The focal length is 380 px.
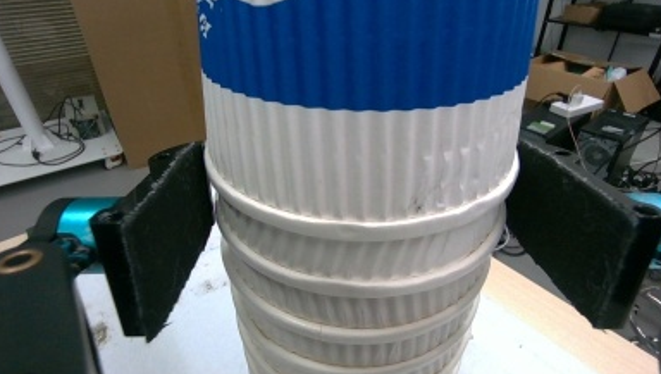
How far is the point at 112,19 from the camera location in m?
1.480

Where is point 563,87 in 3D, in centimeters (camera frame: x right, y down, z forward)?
(132.2, -56.7, 210.7)

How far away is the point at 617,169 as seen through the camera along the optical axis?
144.2cm

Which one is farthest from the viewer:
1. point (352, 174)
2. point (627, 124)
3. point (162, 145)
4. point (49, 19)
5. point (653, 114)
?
point (49, 19)

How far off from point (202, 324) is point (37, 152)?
1.871 m

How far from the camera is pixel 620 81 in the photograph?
77.46 inches

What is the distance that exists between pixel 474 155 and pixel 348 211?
0.024 m

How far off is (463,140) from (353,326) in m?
0.041

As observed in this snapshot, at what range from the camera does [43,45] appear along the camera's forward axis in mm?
2528

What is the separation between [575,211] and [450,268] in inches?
1.29

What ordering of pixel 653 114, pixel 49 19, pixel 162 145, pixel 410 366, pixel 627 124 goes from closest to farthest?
pixel 410 366 < pixel 627 124 < pixel 162 145 < pixel 653 114 < pixel 49 19

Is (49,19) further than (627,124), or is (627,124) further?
(49,19)

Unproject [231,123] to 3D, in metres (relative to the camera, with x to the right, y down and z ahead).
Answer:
(-0.018, -0.011, 0.067)

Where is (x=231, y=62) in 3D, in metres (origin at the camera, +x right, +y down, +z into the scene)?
(-0.016, -0.020, 0.061)

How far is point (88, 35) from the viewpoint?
57.85 inches

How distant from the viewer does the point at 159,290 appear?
0.258 feet

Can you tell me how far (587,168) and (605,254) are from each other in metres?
1.654

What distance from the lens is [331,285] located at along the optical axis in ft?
0.226

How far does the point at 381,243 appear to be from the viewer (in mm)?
65

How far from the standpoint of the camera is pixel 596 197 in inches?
2.93

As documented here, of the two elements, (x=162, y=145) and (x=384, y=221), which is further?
(x=162, y=145)

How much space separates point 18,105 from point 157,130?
0.586m

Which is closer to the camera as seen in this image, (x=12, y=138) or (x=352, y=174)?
(x=352, y=174)
